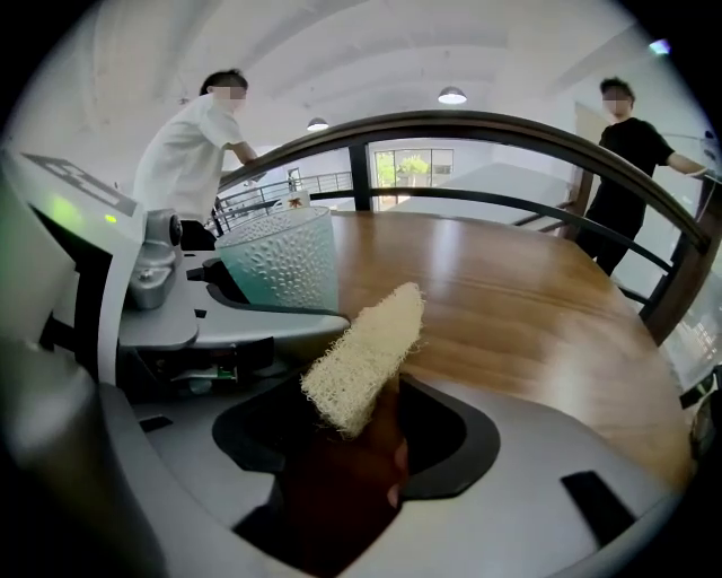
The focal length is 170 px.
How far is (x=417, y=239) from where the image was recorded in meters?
0.285

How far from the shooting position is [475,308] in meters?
0.141

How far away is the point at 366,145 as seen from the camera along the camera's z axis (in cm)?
44.5

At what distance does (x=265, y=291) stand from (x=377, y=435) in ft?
0.331

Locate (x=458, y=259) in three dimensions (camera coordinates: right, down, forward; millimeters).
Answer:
(143, -43, 219)

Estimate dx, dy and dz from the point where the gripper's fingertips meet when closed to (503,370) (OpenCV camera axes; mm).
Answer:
(109, 4, -16)

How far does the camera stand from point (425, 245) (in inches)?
10.35

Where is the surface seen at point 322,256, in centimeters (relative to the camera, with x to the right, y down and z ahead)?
(-2.0, -1.8, 9.4)

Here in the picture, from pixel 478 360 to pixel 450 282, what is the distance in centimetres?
9.7

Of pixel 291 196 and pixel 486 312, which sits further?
pixel 291 196

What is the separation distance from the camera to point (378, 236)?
31.5 centimetres

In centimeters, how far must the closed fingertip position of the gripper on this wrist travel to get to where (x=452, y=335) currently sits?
8.6

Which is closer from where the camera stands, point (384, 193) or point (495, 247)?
point (495, 247)

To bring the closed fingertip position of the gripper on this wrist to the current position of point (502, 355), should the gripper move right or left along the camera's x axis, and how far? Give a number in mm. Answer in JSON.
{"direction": "right", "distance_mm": 116}

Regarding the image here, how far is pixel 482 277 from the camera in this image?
0.179 m

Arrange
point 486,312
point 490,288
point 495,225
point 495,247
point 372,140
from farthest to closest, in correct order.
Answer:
point 372,140 > point 495,225 > point 495,247 > point 490,288 > point 486,312

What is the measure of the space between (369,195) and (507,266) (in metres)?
0.479

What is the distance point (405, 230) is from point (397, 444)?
0.336 m

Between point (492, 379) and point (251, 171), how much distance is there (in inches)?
42.36

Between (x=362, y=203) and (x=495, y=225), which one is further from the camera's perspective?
(x=362, y=203)

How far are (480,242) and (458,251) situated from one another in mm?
72

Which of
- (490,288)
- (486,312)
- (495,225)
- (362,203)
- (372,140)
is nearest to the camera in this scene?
(486,312)

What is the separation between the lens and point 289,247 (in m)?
0.080

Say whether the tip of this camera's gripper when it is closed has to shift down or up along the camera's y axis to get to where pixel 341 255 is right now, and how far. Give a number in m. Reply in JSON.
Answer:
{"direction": "up", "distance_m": 0.106}

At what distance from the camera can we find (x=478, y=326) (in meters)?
0.125

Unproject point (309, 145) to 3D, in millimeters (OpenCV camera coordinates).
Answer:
(-174, -528, 500)

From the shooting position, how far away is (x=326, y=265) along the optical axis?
99 mm
